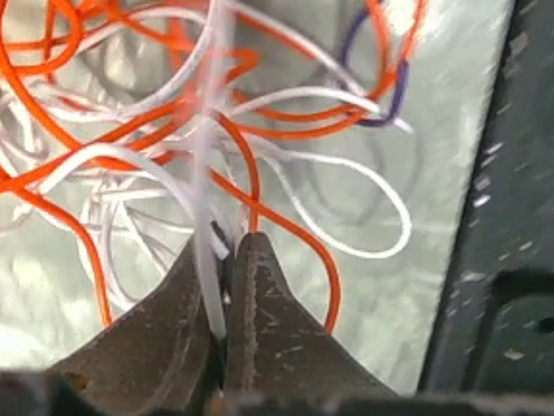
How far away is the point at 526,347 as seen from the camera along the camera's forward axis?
0.220m

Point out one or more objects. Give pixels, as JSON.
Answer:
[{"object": "white strand", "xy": [208, 141]}]

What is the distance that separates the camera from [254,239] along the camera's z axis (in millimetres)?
136

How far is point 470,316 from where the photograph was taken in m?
0.220

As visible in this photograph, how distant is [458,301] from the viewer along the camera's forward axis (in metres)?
0.217

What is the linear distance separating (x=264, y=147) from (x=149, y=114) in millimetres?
32

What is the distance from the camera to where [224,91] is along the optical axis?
17.8 cm

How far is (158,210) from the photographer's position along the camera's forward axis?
0.200 meters

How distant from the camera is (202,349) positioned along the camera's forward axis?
8.8 cm

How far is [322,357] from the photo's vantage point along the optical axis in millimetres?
86

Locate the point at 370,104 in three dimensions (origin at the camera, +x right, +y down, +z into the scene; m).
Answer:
(0.022, -0.025, 0.180)

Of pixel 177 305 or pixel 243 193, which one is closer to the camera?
pixel 177 305

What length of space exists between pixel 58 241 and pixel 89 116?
0.044 meters

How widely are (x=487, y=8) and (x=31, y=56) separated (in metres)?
0.107

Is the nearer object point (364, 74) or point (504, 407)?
point (504, 407)

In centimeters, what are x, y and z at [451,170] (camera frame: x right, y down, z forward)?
(4.5, -1.0, 19.4)

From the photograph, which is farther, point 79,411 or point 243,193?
point 243,193
